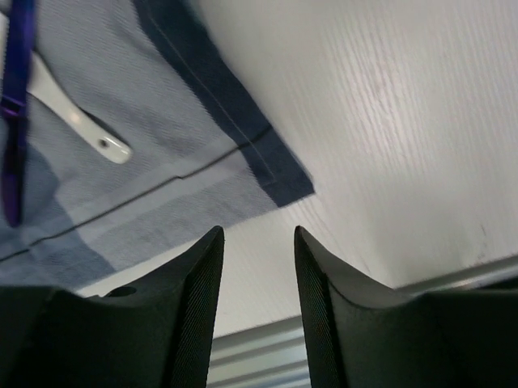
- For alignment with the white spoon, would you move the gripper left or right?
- left
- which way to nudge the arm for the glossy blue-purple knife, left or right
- left
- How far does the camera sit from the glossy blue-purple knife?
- 20 centimetres
